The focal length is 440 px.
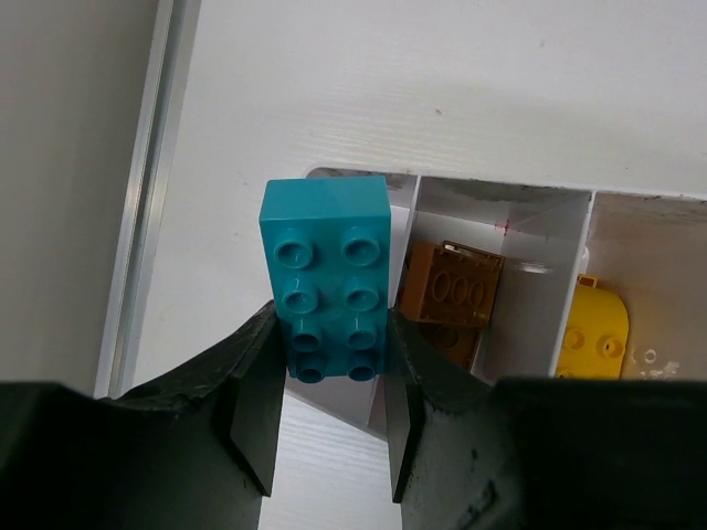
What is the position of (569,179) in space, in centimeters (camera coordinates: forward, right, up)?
(23.0, 11.5, 4.8)

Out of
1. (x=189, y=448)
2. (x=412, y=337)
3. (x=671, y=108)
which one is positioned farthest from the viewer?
(x=671, y=108)

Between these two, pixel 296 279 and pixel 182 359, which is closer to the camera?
pixel 296 279

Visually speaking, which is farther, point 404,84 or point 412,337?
point 404,84

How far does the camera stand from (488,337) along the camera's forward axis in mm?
211

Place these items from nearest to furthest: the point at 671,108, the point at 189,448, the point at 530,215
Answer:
the point at 189,448, the point at 530,215, the point at 671,108

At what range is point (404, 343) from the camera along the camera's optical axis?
10.6 cm

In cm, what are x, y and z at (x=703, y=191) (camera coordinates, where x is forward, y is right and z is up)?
(22.1, 18.1, 4.0)

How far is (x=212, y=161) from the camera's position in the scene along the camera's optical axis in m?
0.25

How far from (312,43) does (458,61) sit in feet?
0.27

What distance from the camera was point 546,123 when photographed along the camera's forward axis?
9.09 inches

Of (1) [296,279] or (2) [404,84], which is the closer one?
(1) [296,279]

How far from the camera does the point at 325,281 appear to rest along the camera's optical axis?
11.5 cm

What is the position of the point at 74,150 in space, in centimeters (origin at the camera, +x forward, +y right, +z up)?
(25.3, -16.5, 7.0)

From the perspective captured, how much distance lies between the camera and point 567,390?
34 millimetres

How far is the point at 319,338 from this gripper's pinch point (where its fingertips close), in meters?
0.03

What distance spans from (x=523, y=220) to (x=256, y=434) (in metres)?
0.15

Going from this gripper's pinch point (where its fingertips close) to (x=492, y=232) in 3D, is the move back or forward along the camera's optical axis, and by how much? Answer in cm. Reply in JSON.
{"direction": "forward", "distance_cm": 8.2}

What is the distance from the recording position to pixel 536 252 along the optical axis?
0.529 feet

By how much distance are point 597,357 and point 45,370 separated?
0.982 ft

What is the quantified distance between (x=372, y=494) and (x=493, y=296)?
134mm

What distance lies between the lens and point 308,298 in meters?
0.12

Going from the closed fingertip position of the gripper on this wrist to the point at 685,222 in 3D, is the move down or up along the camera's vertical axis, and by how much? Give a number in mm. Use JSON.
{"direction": "up", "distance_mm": 31}

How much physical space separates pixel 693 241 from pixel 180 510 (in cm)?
16.1

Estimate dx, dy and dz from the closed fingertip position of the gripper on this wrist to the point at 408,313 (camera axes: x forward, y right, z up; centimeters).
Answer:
(2.4, 2.8, -0.1)

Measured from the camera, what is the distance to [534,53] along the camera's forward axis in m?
0.23

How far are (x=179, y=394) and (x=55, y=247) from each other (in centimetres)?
23.6
